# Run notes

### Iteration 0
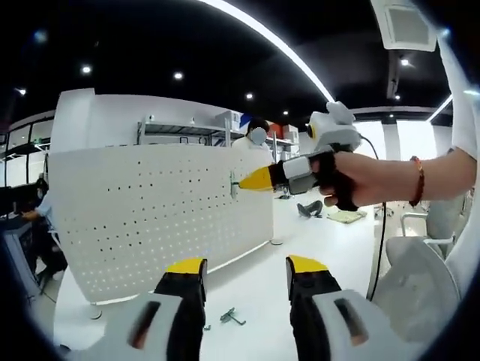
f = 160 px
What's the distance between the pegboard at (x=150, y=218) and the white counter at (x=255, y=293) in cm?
Approximately 31.2 centimetres
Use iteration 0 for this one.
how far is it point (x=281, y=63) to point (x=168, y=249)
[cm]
Approximately 325.1 centimetres

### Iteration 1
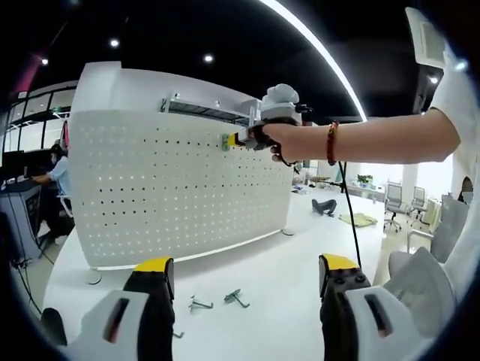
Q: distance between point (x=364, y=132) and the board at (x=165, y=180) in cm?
Approximately 37.7 centimetres
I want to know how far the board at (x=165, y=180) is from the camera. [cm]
Approximately 32.5 centimetres

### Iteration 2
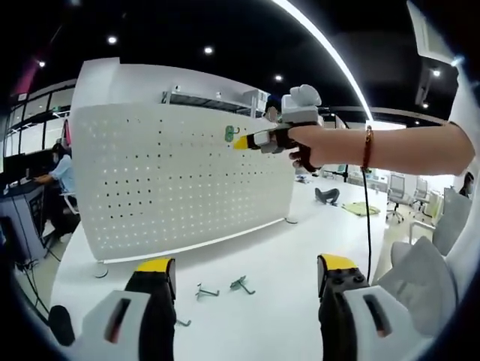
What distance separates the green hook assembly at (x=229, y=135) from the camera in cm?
Approximately 40.6 centimetres
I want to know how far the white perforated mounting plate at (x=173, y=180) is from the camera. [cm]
Approximately 34.2 centimetres

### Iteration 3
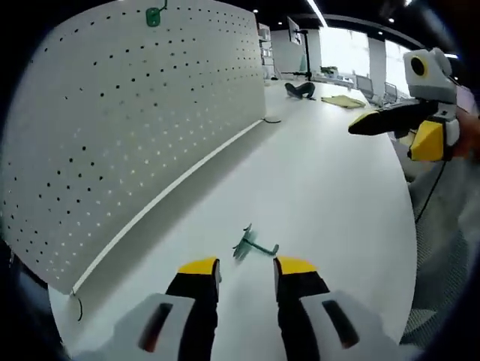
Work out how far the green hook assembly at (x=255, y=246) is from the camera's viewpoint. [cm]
Approximately 17.0 centimetres
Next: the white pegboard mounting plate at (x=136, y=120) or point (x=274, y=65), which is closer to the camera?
The white pegboard mounting plate at (x=136, y=120)

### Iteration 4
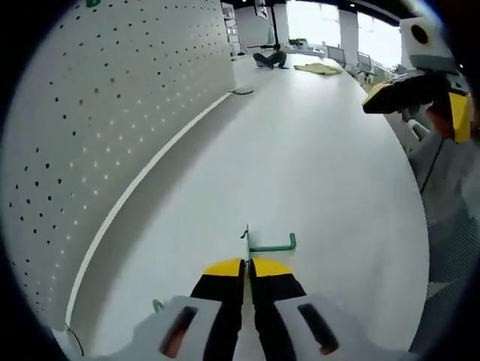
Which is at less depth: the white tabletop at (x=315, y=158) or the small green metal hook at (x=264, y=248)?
The small green metal hook
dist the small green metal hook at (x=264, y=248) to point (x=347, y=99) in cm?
Approximately 43.8 centimetres
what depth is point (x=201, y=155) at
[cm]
Approximately 22.3 centimetres
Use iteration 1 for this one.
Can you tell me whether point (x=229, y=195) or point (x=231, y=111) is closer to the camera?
Point (x=229, y=195)
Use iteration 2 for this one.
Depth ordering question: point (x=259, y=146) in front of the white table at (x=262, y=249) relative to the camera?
Yes
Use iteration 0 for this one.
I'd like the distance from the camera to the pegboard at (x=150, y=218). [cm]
Approximately 31.2 centimetres
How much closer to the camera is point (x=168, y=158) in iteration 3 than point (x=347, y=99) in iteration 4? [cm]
6.6 centimetres
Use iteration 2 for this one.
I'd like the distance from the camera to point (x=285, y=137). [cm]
Approximately 26.5 centimetres
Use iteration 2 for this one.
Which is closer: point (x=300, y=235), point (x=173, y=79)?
Point (x=300, y=235)
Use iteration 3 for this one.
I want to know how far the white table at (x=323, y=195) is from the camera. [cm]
Approximately 21.7 centimetres
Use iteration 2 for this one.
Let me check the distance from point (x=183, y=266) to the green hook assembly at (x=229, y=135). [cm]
Approximately 35.3 centimetres
